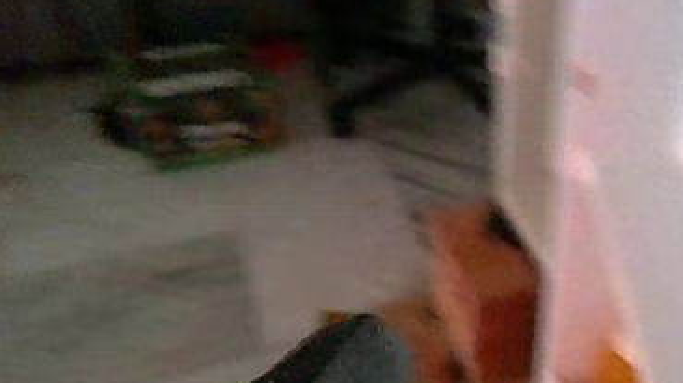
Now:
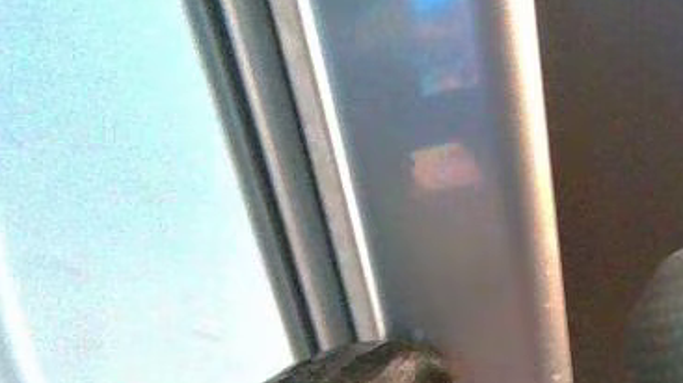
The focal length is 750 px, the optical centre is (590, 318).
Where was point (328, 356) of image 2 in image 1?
moved
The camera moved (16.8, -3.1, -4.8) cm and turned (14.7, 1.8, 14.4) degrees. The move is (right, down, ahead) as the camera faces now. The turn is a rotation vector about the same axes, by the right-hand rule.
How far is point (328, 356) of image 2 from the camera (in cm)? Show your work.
In image 1: it moved, so can't triangulate
Depth ≈ 8.5 cm
